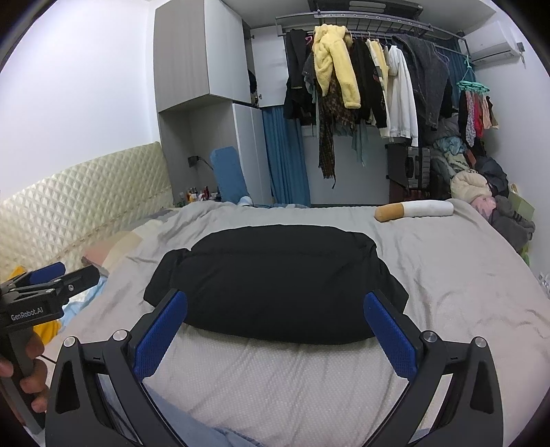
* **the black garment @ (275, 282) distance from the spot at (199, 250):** 24.0 centimeters
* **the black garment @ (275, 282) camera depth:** 37.0 centimeters
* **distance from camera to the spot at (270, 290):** 36.2 centimeters
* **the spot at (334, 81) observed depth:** 108.5 centimeters
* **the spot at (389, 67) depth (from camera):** 99.9 centimeters
